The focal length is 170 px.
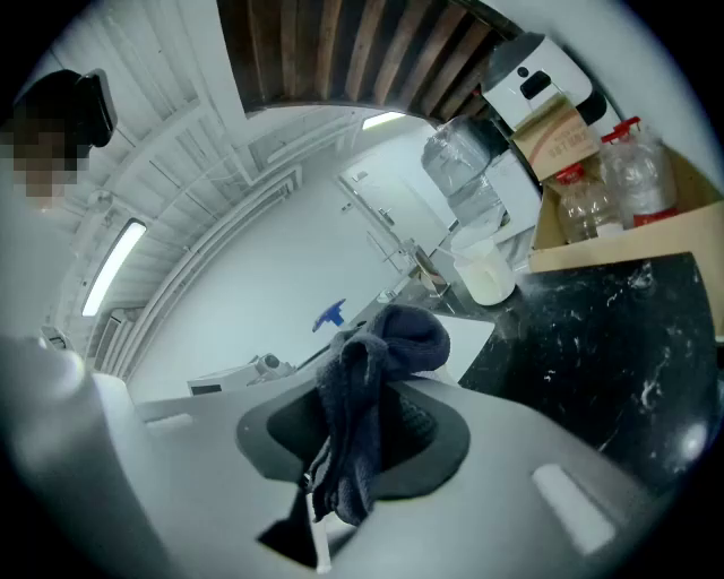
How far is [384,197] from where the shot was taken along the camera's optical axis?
261.1cm

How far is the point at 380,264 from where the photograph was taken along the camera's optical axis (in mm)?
2508

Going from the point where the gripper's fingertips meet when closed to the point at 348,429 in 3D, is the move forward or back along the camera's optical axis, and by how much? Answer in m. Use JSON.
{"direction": "back", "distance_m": 0.030}

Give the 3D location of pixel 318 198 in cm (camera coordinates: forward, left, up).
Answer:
(241.7, 61.0, 130.5)

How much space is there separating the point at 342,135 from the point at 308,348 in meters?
3.14

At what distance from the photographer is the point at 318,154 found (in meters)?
2.40

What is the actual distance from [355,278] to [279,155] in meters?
1.86

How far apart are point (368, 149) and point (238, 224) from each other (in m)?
2.55

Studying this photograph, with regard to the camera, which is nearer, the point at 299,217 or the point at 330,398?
the point at 330,398

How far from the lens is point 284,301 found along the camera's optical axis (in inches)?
86.35

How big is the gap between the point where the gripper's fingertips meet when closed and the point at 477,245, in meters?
0.31

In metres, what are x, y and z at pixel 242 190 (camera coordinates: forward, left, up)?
(1.918, 1.594, 1.286)

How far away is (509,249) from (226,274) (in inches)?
118.02

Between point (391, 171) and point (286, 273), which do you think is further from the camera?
point (391, 171)

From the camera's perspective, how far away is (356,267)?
2.43 m

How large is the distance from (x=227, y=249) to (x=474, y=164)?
9.591ft

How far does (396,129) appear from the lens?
2858 millimetres

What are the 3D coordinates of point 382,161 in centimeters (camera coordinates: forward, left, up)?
(268.9, -44.4, 222.2)

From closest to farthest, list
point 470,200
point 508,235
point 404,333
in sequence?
point 404,333 < point 508,235 < point 470,200

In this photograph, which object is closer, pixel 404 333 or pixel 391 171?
pixel 404 333

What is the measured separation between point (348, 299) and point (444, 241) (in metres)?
1.90

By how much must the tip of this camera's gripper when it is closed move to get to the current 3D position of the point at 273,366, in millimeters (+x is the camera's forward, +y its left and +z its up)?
(68, 91, -43)

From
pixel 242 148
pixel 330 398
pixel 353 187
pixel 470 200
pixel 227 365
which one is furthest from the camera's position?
pixel 353 187

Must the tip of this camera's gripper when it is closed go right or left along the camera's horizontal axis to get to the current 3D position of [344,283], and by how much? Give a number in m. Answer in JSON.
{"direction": "left", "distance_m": 0.189}

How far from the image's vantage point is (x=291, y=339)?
216.2cm

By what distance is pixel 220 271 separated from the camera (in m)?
2.03

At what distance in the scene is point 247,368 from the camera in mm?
156
